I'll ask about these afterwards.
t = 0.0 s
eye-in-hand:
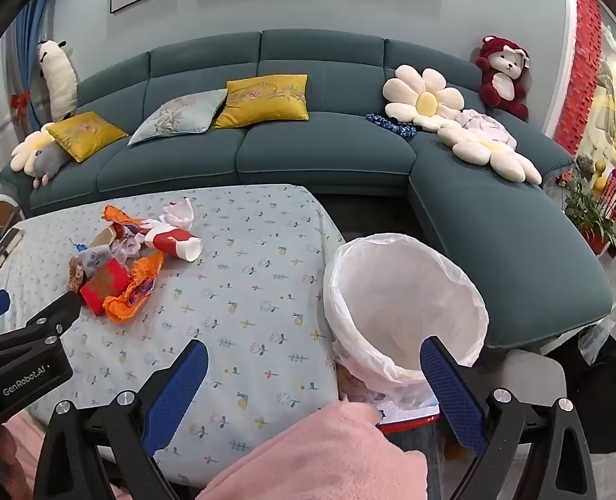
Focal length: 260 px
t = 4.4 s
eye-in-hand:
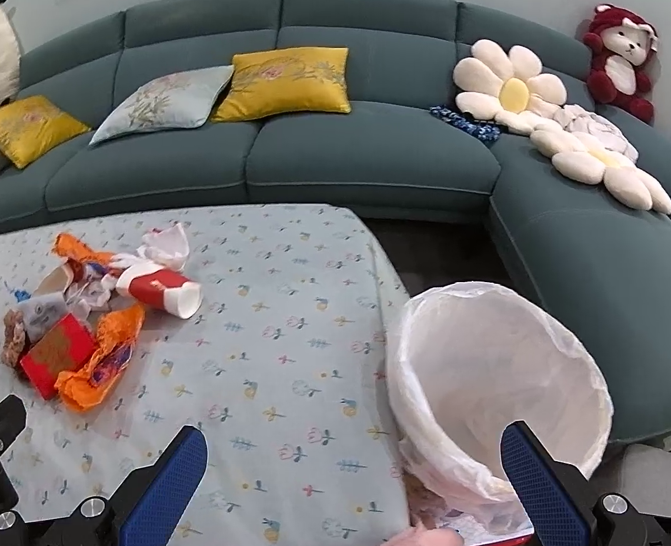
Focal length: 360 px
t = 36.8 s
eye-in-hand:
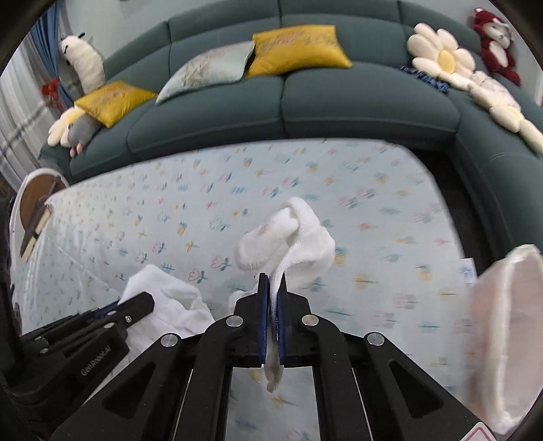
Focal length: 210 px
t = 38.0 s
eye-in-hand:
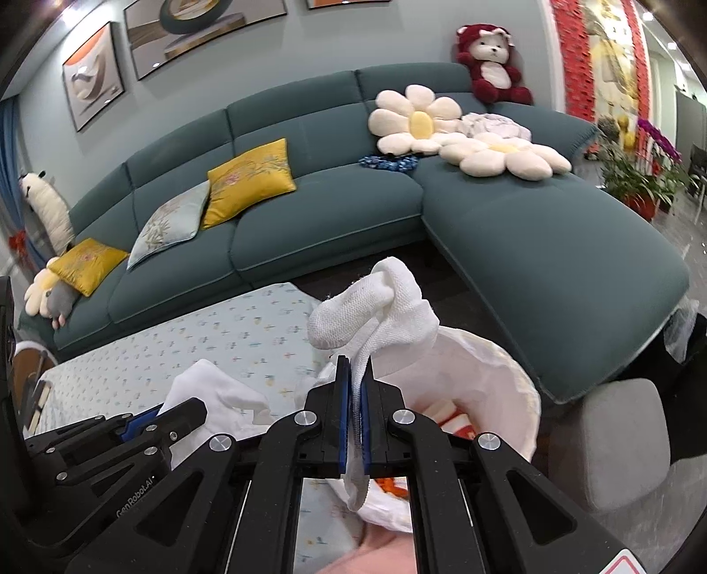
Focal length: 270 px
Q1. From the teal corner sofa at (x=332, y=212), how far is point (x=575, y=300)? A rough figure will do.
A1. 734 millimeters.

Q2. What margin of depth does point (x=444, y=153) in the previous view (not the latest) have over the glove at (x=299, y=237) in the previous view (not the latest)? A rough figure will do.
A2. 509 millimeters.

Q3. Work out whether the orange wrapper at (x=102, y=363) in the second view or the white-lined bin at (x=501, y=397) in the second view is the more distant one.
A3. The white-lined bin.

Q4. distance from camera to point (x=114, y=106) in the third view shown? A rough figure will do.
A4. 763 millimeters.

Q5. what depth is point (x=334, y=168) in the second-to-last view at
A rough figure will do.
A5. 271 millimeters.

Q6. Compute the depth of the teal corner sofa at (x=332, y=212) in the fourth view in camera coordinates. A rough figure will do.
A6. 862 millimeters.

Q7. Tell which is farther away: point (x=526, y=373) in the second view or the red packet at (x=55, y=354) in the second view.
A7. Point (x=526, y=373) in the second view.

